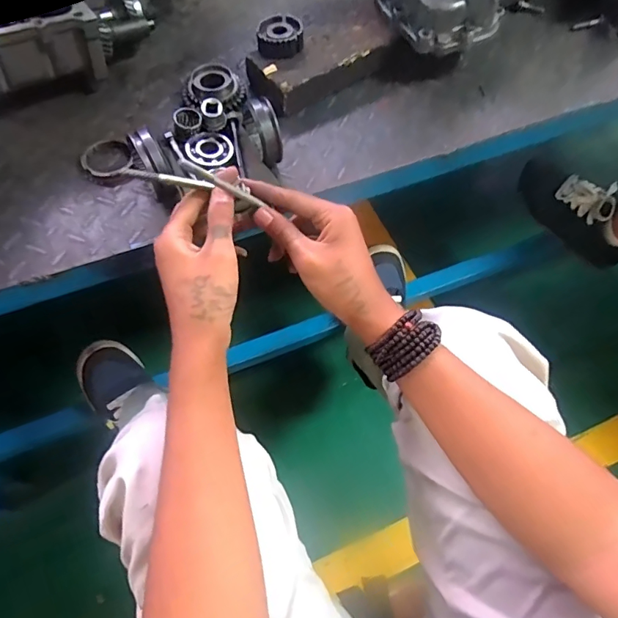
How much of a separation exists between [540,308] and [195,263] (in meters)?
1.269

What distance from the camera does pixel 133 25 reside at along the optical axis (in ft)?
1.928

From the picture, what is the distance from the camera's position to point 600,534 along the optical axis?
0.326 metres

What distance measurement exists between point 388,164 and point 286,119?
14.1 centimetres

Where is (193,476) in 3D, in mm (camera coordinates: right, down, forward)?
(-84, 122, 339)

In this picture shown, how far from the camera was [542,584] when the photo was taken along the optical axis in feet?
1.288

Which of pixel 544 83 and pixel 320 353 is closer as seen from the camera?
pixel 544 83

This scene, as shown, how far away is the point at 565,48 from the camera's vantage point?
0.675 meters

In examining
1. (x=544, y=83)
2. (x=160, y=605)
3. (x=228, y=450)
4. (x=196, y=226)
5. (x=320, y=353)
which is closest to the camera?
(x=160, y=605)

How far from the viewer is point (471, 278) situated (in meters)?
1.082

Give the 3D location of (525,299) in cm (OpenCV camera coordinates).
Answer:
(64.1, -2.8, 139.6)

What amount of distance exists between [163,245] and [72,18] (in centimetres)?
32.5

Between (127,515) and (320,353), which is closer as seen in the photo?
(127,515)

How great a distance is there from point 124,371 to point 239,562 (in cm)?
53.2

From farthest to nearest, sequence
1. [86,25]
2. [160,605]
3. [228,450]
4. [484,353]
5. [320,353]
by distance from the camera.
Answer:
[320,353] → [86,25] → [484,353] → [228,450] → [160,605]

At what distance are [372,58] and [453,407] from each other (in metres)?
0.482

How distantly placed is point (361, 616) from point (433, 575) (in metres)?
0.167

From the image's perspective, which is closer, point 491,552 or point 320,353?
point 491,552

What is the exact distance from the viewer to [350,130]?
0.589 metres

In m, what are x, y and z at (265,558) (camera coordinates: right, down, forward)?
(-0.036, 0.206, 0.387)

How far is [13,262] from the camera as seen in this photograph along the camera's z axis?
475mm

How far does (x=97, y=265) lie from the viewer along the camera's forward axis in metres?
0.492

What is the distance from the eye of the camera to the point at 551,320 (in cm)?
137.6
